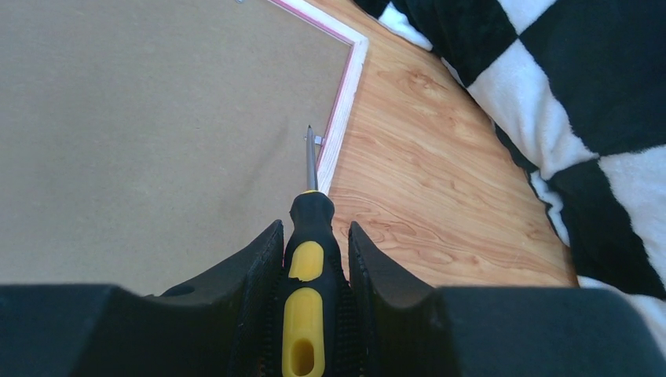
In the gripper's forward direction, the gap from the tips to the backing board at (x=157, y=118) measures 0.116 m.
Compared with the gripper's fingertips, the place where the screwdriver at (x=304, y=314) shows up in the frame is lower.
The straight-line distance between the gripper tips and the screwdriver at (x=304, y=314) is 0.055 m.
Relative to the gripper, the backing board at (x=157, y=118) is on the left.
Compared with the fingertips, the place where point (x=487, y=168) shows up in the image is higher.
